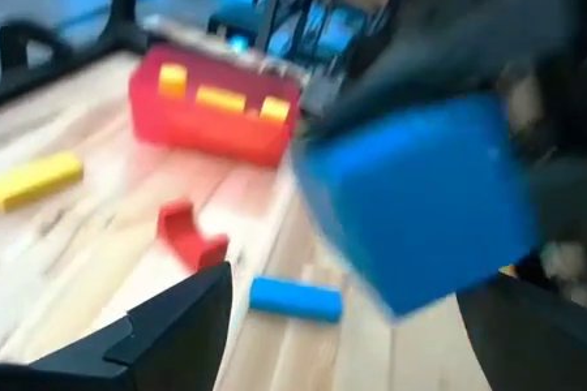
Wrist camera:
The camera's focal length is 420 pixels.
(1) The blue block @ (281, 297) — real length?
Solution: I'd guess 7.5 cm.
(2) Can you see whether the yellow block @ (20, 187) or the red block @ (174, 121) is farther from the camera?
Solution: That would be the red block.
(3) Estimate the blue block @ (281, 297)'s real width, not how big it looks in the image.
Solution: I'd say 2.7 cm.
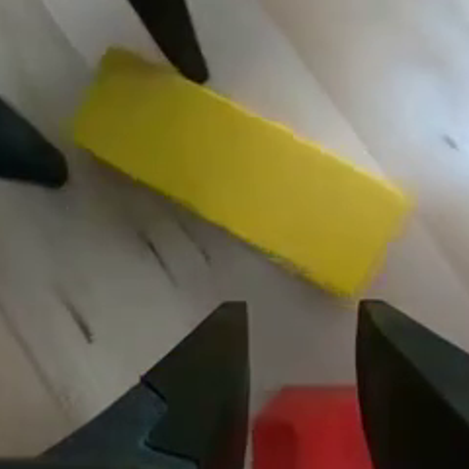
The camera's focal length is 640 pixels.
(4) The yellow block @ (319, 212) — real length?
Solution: I'd guess 7.3 cm.
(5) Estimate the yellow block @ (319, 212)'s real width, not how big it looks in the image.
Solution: I'd say 2.4 cm.
